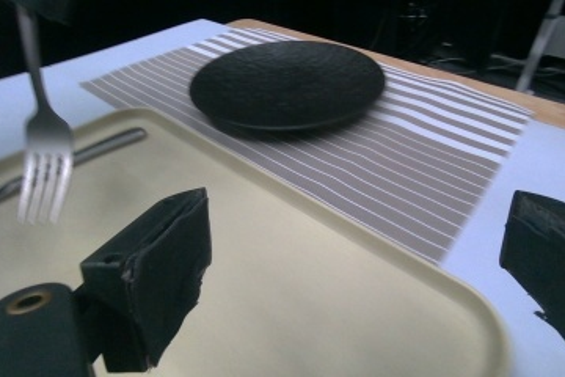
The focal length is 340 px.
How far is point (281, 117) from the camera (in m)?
0.33
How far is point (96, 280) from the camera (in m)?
0.06
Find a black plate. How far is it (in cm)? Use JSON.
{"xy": [291, 85], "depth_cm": 38.3}
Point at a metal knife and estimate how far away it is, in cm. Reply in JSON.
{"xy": [131, 135], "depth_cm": 31.3}
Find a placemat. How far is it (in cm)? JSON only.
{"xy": [400, 168], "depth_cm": 28.7}
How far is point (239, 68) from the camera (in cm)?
40.5
